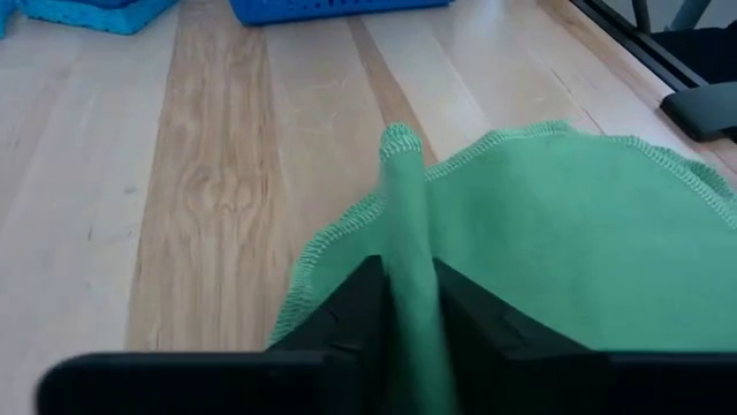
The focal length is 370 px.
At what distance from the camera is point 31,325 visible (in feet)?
0.29

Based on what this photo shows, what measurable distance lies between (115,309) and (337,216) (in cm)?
6.0

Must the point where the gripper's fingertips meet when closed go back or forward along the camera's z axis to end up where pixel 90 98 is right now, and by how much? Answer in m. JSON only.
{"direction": "forward", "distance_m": 0.020}

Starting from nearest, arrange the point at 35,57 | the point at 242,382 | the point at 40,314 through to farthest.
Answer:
the point at 242,382, the point at 40,314, the point at 35,57

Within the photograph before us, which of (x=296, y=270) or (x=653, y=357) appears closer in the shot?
(x=653, y=357)

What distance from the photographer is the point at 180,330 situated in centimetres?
8.8

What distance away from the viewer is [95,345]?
86mm

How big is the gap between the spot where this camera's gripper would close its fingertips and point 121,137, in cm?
10.1

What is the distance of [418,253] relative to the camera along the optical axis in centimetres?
9.2

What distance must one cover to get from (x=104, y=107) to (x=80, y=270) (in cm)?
6.2

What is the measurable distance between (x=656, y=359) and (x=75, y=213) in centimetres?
13.0

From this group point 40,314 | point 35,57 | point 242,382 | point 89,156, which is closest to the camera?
point 242,382

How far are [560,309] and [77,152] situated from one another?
0.15 metres

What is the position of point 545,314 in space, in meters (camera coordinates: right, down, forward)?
(0.044, 0.026, 0.094)

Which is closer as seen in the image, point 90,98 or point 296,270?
point 296,270

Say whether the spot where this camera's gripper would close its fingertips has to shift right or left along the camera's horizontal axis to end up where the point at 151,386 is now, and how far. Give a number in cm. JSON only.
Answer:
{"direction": "left", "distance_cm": 3.1}

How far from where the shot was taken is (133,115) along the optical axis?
0.13 meters

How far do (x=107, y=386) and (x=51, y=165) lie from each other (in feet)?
0.36

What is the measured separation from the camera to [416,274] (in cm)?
8.8

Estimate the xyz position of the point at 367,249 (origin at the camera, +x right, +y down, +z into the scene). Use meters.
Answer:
(-0.001, 0.010, 0.100)

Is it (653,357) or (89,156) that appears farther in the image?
(89,156)

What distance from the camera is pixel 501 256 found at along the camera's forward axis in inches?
4.11

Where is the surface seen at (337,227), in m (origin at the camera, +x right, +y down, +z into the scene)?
(-0.009, 0.005, 0.103)

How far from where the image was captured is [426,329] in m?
0.08

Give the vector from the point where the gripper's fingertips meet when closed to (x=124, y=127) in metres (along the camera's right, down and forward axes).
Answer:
(-0.092, -0.047, 0.013)

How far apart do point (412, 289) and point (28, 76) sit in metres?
0.16

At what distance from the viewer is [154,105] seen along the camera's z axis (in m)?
0.13
